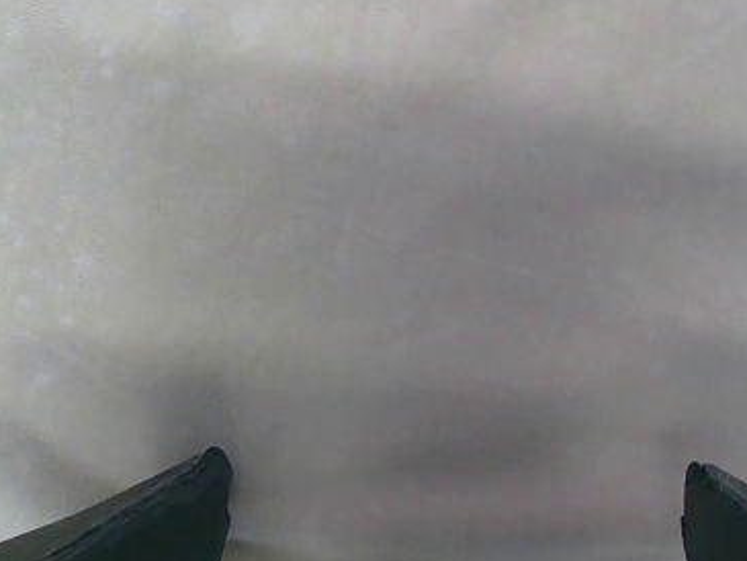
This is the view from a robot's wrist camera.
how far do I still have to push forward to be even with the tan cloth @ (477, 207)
About 4.0 cm
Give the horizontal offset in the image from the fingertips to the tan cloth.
Right by 0.5 cm
